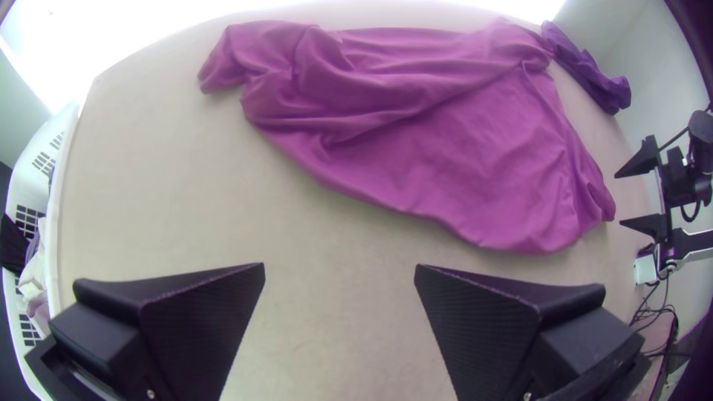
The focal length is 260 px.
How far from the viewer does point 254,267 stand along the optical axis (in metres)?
0.096

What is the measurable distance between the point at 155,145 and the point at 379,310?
291 mm

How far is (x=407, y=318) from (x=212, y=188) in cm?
21.1

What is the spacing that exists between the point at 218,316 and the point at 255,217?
0.501ft

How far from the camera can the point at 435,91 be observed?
25.3 cm

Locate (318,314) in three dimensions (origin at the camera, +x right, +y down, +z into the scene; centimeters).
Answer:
(-1.6, 8.9, 19.5)

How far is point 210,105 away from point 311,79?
0.121 meters

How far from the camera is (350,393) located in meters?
0.174

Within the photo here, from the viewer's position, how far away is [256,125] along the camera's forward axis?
0.242 meters

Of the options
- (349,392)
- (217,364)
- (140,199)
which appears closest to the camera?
(217,364)

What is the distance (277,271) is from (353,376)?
11.1 centimetres

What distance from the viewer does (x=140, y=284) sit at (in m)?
0.051

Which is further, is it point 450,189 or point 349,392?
point 450,189

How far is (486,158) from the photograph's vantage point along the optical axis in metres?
0.251

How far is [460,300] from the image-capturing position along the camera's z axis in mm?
72

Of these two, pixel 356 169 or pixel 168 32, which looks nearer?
pixel 356 169

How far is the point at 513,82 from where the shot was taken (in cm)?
28.9

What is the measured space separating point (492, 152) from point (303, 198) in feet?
0.714

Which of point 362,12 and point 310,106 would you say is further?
point 362,12

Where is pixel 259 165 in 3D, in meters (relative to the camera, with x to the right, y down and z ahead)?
(-0.074, -0.037, 0.232)

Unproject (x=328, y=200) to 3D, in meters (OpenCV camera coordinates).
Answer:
(-0.009, -0.004, 0.225)

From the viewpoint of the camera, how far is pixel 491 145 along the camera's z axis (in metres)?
0.257

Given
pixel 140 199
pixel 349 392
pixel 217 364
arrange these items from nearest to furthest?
pixel 217 364 < pixel 349 392 < pixel 140 199
